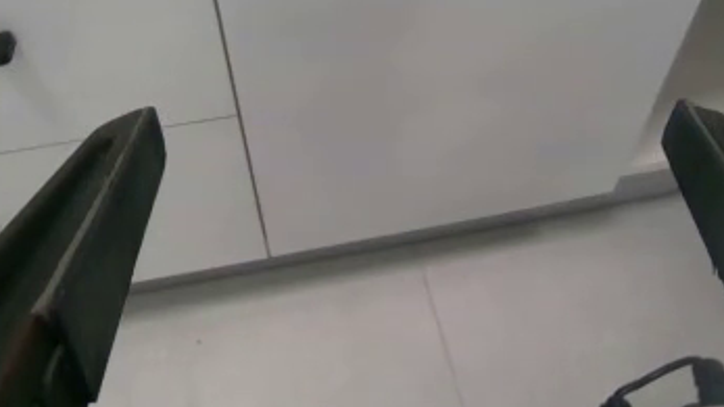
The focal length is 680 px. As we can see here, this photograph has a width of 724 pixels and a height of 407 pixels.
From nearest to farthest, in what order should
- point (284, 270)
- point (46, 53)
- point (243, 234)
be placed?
point (46, 53) → point (243, 234) → point (284, 270)

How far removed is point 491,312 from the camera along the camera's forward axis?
2.601 feet

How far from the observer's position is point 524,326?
78.2 cm

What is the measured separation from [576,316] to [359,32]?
471 mm

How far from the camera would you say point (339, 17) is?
0.465 m

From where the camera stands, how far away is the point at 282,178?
599 mm

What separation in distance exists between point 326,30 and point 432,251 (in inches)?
16.77

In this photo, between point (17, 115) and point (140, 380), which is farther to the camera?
point (140, 380)

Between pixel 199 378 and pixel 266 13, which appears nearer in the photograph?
pixel 266 13

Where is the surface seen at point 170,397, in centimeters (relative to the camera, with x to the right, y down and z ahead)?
(-20.4, 20.5, 73.8)

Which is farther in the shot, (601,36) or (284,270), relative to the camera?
(284,270)

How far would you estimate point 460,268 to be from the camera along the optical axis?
2.715 feet

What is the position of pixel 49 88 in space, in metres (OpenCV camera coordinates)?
(-0.214, -0.079, 0.462)

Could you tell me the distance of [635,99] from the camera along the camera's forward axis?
2.065ft

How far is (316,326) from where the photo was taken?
30.82 inches

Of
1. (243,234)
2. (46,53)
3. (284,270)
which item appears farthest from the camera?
(284,270)

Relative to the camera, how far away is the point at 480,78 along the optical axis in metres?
0.551

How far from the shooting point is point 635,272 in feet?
2.706

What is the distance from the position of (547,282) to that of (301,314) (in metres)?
0.293

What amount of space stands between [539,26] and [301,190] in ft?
0.824

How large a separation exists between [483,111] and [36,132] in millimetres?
355

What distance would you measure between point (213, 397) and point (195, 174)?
286mm

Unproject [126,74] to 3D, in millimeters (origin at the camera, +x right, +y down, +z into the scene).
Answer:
(-162, -89, 465)
